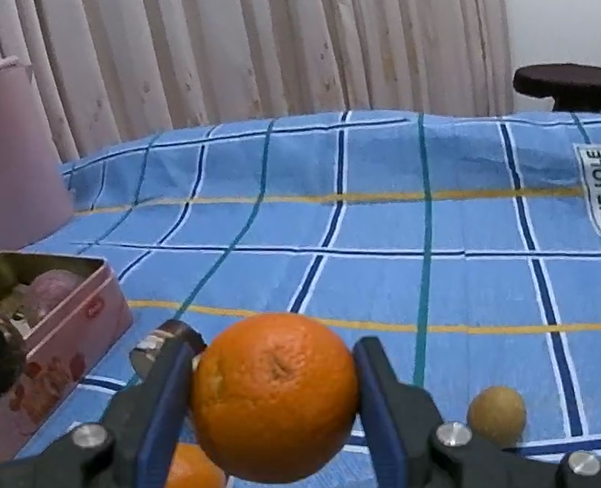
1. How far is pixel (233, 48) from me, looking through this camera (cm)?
127.5 centimetres
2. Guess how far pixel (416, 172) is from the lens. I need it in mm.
384 millimetres
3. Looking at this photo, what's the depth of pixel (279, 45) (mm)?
1377 millimetres
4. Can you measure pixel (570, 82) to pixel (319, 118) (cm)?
172.8 centimetres
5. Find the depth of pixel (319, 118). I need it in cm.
45.2 centimetres
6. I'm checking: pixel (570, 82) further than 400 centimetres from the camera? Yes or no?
no
